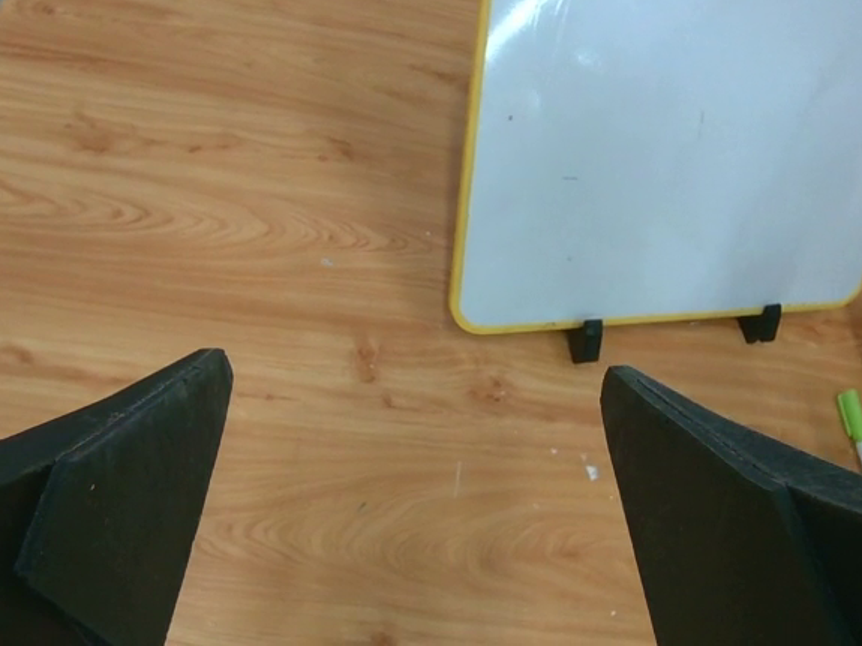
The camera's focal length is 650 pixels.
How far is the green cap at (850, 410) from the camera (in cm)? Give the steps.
Actual size ≈ 3.9 cm
Opposite edges: (845, 391), (859, 442)
Size in pixels = √((859 − 845)² + (442 − 391)²) = 53 px
Depth = focal length × actual size ÷ size in pixels = 650 × 3.9 ÷ 53 = 47.8 cm
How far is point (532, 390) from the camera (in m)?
0.451
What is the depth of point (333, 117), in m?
0.531
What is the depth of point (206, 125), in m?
0.500
